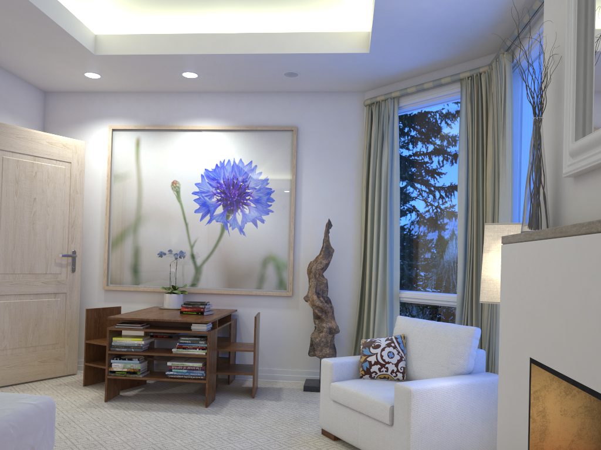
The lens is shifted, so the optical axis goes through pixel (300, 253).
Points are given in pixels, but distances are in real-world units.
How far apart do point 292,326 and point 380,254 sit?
99 centimetres

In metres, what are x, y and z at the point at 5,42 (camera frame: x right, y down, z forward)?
(-2.05, -1.47, 3.62)

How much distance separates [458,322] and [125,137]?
3209mm

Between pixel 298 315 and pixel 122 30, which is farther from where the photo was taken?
pixel 298 315

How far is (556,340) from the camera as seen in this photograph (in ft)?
4.17

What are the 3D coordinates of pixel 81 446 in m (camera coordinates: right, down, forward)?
(-1.18, 1.04, 2.80)

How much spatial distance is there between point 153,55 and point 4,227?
68.1 inches

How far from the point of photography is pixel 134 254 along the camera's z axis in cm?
459

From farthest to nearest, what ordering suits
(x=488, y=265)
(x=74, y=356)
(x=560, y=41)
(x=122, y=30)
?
1. (x=74, y=356)
2. (x=122, y=30)
3. (x=488, y=265)
4. (x=560, y=41)

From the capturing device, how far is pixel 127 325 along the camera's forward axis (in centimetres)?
370

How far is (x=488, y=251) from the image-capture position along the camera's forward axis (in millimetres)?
2067

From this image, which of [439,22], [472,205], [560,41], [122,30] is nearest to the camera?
[560,41]

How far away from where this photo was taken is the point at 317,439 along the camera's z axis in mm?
3010

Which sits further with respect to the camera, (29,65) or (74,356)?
(74,356)

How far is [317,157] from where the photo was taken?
4.48 m

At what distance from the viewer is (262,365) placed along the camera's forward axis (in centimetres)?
448

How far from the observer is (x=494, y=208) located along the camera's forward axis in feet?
11.1

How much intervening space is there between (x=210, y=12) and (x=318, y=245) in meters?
1.99

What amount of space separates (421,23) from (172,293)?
2.78 meters

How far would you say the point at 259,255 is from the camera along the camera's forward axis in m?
4.49

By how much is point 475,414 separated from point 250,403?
1.68 meters

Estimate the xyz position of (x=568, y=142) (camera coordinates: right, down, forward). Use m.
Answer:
(0.72, -0.30, 1.40)
